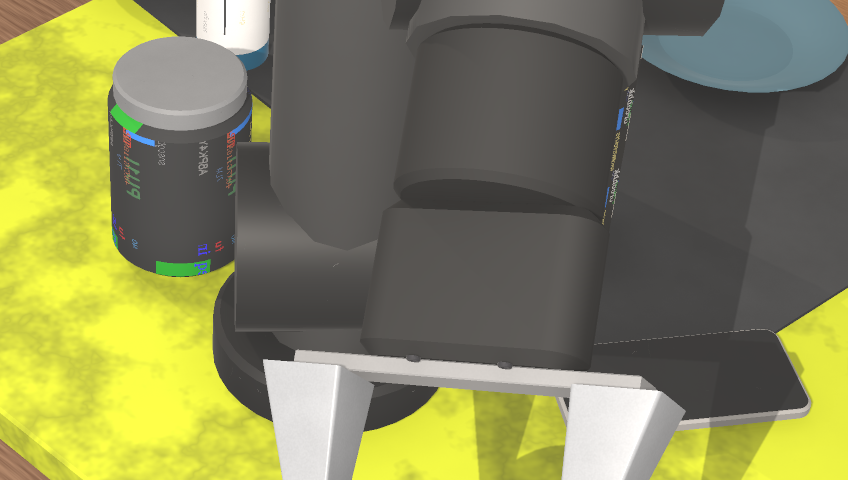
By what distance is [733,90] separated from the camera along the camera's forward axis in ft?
4.502

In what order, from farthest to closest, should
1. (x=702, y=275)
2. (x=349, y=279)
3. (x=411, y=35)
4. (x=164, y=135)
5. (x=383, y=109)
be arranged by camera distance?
(x=702, y=275), (x=164, y=135), (x=349, y=279), (x=383, y=109), (x=411, y=35)

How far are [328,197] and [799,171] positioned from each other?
0.443 metres

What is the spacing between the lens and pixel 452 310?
655 mm

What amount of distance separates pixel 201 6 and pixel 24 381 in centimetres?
34.3

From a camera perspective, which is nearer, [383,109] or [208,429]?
[383,109]

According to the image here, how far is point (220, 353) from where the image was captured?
1128 mm

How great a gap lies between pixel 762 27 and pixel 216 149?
51.2 centimetres

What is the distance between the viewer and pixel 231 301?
114.7 centimetres

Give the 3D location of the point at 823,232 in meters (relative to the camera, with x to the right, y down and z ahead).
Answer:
(0.269, -0.005, 1.293)

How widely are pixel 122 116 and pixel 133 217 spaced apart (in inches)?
2.76

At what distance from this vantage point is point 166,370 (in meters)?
1.148

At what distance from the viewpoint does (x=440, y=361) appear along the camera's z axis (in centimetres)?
65.8

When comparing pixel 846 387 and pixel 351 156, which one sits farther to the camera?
pixel 846 387

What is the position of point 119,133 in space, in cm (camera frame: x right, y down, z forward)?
(-18.2, -6.4, 115.1)

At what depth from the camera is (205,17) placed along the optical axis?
1.357 m

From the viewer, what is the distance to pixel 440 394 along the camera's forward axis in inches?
45.31
